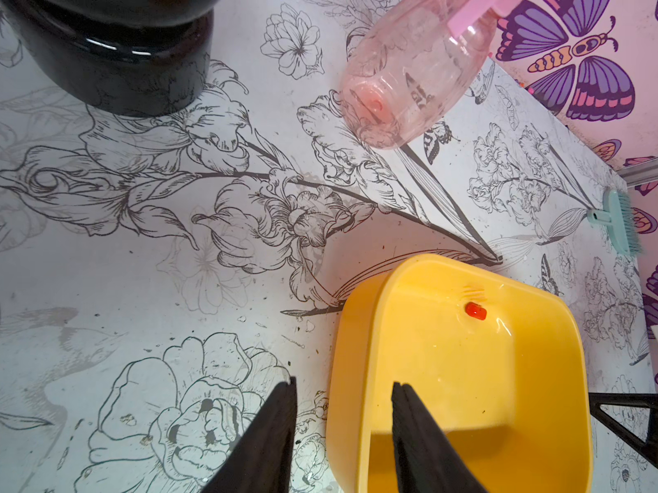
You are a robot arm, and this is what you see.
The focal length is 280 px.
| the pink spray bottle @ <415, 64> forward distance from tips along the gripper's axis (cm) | 15.4 |
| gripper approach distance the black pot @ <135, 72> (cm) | 9.8 |
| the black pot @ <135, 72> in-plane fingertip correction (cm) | left 10.5, up 9.7 |
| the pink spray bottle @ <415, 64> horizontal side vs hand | right |
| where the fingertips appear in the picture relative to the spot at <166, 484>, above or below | above |
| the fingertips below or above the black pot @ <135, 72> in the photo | below |
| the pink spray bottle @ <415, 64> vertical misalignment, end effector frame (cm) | up 10.4 |
